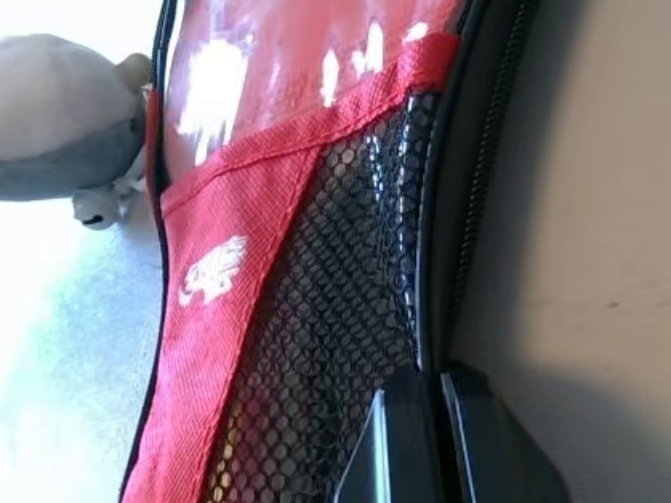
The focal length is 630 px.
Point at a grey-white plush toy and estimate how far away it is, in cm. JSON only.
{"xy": [36, 119], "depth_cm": 22.7}
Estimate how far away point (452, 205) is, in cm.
13.0
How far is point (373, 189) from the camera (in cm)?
14.2
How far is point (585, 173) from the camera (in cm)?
13.3
